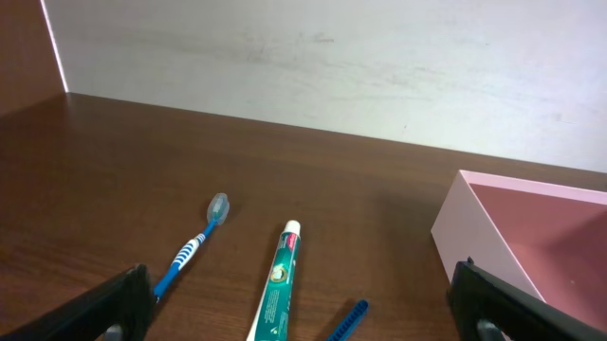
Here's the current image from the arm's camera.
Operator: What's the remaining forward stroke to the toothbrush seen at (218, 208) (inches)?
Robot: 8.8 inches along the approach axis.
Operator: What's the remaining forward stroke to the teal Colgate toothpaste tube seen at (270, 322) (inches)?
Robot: 3.8 inches along the approach axis.
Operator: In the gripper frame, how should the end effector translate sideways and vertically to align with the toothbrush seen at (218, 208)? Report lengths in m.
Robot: To line the gripper up with the toothbrush seen at (218, 208) in its own frame, it should move 0.097 metres to the left and 0.120 metres down.
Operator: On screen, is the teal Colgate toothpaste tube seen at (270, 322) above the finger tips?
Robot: No.
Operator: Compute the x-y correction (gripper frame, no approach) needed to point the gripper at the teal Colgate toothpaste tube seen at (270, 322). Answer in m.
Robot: Go 0.027 metres to the left and 0.145 metres down.
